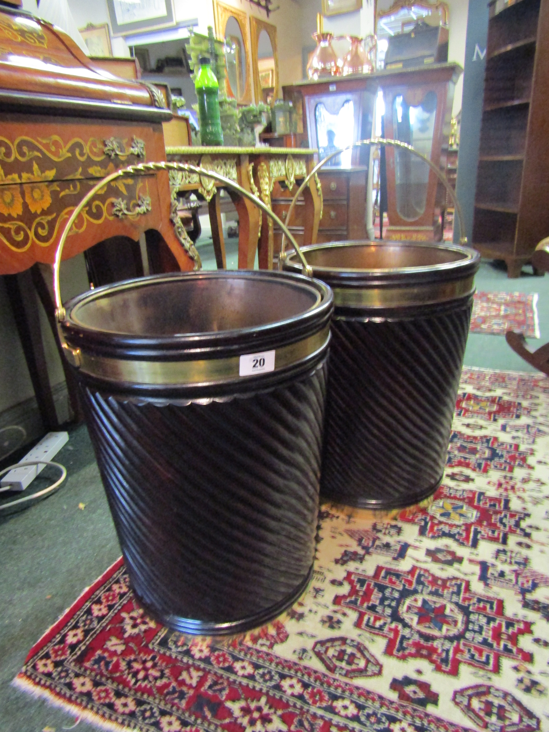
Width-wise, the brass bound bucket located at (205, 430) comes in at 32.1 cm.
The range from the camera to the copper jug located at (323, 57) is 384.3 cm.
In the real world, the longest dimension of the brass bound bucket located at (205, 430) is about 66.3 cm.
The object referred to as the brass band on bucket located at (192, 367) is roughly 31.1 cm long.
